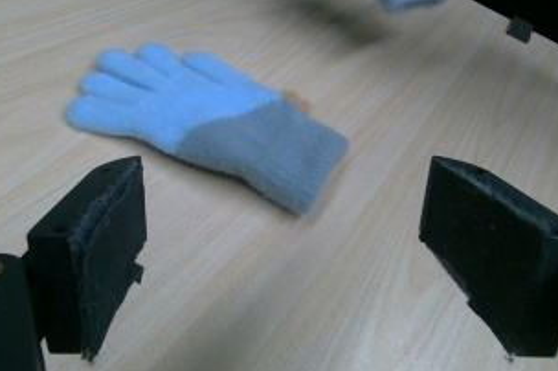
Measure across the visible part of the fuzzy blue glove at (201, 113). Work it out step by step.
Physical span ≈ 13.1 cm
Edges: (93, 71), (335, 165)
Span in the image = sqrt((335 - 93)^2 + (165 - 71)^2) = 260 px
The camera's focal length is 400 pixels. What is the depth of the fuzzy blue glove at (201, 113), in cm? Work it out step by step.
Depth = focal length * physical span / span in the image = 400 * 13.1 / 260 = 20.2 cm
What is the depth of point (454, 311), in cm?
16.3
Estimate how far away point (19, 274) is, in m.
0.06
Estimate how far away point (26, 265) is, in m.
0.07
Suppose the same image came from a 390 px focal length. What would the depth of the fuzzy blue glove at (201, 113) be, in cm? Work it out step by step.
Depth = focal length * physical span / span in the image = 390 * 13.1 / 260 = 19.6 cm
